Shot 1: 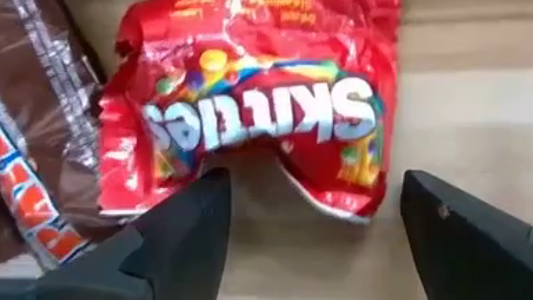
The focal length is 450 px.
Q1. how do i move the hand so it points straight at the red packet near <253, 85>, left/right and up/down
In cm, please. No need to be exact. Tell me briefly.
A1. The move is 2 cm to the left and 3 cm up.

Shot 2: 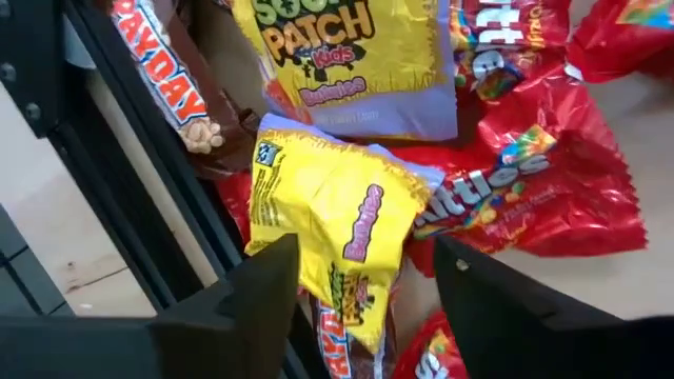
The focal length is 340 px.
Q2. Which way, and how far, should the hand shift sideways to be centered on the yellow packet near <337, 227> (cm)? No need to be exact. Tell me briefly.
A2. That's 1 cm to the left.

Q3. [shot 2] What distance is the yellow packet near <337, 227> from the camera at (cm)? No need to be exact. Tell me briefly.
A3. 11 cm.

